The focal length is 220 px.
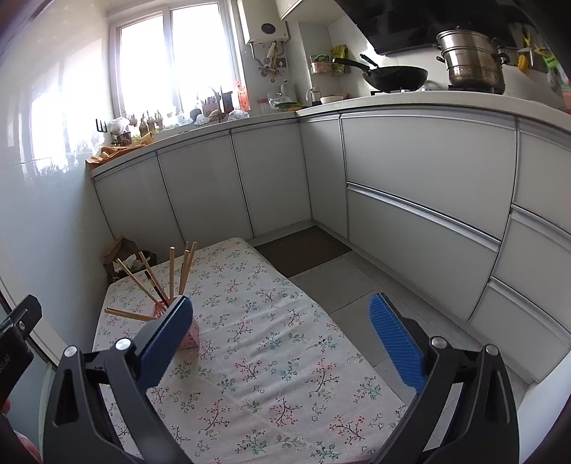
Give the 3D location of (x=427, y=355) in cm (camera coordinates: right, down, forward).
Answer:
(5.2, 4.3, 5.7)

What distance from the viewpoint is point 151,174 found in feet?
3.096

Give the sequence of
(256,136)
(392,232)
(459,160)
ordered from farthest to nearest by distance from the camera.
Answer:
(256,136) > (392,232) > (459,160)

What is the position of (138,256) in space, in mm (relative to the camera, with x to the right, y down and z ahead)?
(-680, 95, 884)

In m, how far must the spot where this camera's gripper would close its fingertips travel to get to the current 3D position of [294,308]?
0.374

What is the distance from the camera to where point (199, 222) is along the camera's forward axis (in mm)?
1141

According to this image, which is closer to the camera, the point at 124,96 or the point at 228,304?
the point at 228,304

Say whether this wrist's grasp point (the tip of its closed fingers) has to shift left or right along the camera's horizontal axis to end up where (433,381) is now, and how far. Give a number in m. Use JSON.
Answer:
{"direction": "right", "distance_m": 0.044}

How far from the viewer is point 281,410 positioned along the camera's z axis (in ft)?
0.889

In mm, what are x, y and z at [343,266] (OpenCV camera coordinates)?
(312, 150, 1078)

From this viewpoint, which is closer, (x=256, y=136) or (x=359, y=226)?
(x=359, y=226)

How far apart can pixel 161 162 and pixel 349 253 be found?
3.609 ft

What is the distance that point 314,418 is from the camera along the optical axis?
24.8cm

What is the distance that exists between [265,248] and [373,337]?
0.851 meters

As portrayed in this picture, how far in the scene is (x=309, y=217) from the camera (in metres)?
1.422

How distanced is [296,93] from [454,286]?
164.5 centimetres

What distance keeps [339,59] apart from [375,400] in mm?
1007

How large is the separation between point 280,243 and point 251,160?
538 mm

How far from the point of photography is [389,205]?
760 mm

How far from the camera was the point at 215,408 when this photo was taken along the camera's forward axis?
0.921 feet

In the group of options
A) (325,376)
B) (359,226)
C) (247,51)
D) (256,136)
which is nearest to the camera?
(325,376)

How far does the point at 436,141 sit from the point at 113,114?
200.2 cm

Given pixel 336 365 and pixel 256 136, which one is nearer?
pixel 336 365

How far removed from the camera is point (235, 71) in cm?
139.9

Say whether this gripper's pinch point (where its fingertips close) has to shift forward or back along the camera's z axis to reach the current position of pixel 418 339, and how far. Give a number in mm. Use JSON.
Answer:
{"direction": "back", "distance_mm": 63}

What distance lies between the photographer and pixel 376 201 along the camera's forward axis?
0.824 m

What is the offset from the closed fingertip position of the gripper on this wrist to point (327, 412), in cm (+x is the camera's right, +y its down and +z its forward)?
(7.0, 23.5, 12.4)
